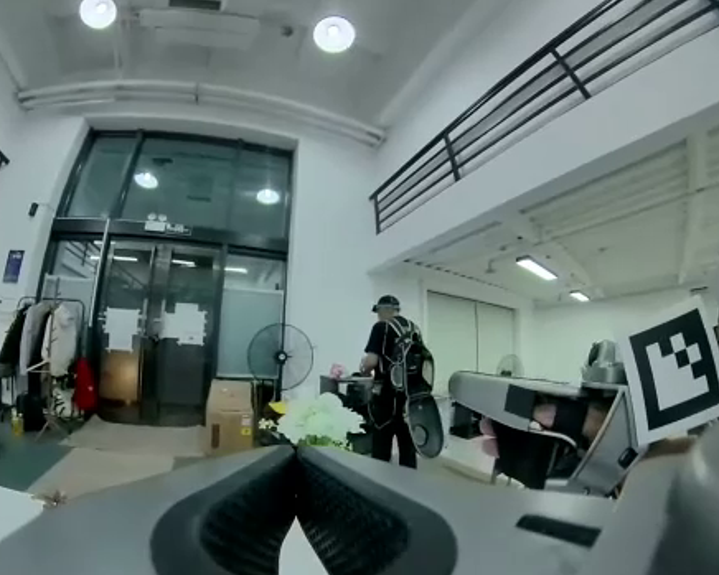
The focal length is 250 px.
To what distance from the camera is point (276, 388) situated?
303.5cm

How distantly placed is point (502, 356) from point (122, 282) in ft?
25.446

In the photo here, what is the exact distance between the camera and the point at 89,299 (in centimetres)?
208.6

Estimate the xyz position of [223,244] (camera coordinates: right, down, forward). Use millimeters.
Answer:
(-1893, -666, 3221)

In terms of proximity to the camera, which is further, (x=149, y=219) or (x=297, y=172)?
(x=297, y=172)

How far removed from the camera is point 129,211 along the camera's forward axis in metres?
2.683

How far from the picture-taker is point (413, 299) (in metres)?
4.496

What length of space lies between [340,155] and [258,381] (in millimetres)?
4063

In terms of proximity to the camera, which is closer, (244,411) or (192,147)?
(244,411)

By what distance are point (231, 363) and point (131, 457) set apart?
1.726 metres

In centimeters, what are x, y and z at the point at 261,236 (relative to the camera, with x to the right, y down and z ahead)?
(-142.9, -80.0, 354.9)

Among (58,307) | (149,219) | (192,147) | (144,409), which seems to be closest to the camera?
(58,307)

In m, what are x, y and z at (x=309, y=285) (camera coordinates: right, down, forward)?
(-0.704, -0.032, 3.520)

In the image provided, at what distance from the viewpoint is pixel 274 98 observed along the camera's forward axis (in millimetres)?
3437

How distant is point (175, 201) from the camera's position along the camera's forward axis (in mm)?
3084

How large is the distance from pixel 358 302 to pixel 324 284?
0.622 meters

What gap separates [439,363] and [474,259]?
1.992 meters

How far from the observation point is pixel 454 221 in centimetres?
275.9

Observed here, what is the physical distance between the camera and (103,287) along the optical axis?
2236mm

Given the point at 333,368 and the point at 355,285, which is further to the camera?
the point at 355,285

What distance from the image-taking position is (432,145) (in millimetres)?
3286

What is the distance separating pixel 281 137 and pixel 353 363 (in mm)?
3923

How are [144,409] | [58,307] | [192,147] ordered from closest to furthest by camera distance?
[58,307] → [144,409] → [192,147]
